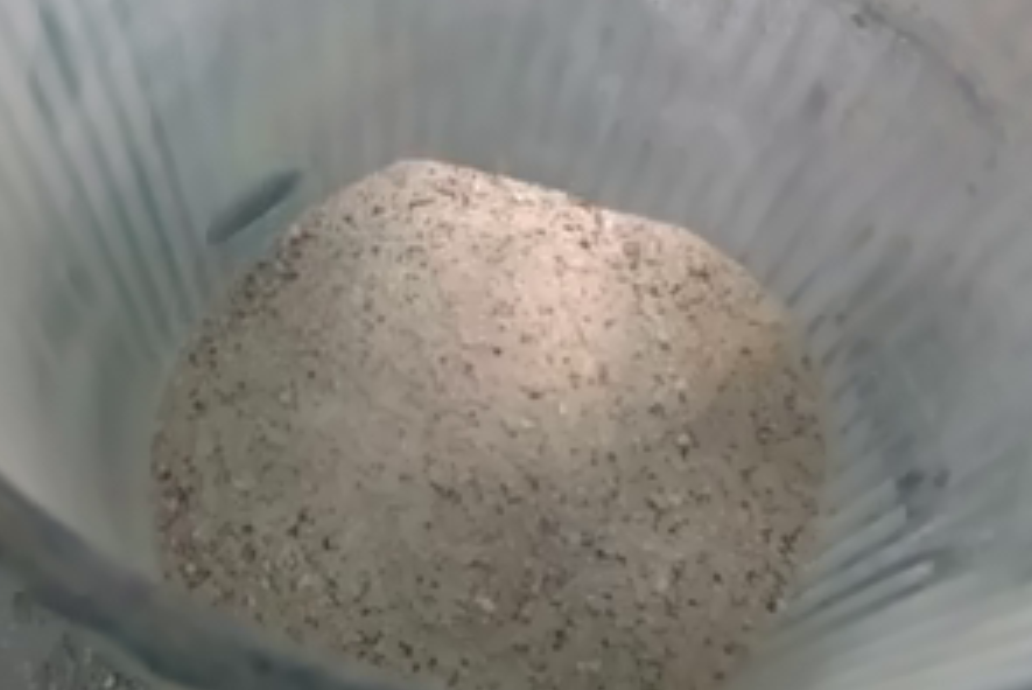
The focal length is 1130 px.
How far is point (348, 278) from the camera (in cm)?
16.1
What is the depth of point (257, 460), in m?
0.149
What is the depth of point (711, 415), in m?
0.151
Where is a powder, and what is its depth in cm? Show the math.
Location: (491, 453)
Edges: (189, 347), (809, 533)
Size in pixels = sqrt((809 - 189)^2 + (533 - 347)^2) = 647 px
Actual size ≈ 8.5 cm
Depth = focal length * actual size / size in pixels = 1130 * 8.5 / 647 = 14.8 cm
